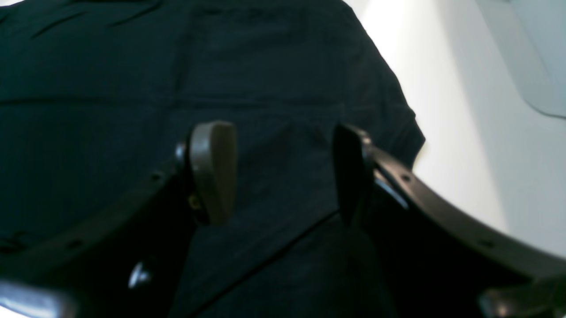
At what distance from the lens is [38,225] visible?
0.651 ft

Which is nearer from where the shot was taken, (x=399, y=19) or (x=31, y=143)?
(x=31, y=143)

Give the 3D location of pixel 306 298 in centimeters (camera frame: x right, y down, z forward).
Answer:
(1.7, 10.5, 18.3)

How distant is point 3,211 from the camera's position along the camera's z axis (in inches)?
7.98

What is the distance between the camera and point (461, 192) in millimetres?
221

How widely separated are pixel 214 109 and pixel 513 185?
29.8 centimetres

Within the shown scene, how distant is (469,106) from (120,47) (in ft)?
1.313

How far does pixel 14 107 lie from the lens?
0.244m

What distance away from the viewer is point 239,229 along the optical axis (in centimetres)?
20.3

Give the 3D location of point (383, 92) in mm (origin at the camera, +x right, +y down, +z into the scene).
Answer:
(109, -73, 264)

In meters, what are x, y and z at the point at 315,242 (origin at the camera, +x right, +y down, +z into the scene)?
(0.026, 0.069, 0.200)

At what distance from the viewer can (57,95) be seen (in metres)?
0.252

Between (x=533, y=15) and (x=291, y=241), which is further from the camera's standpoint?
(x=533, y=15)

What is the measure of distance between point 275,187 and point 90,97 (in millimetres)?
218

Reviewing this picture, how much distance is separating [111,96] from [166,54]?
7.6 cm

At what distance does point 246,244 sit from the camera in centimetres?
19.8

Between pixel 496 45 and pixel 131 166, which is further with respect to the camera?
pixel 496 45

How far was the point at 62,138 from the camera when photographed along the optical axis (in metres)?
0.232

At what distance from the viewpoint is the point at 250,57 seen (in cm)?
28.1

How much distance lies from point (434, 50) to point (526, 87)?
109 mm

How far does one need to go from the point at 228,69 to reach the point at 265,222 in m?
0.176
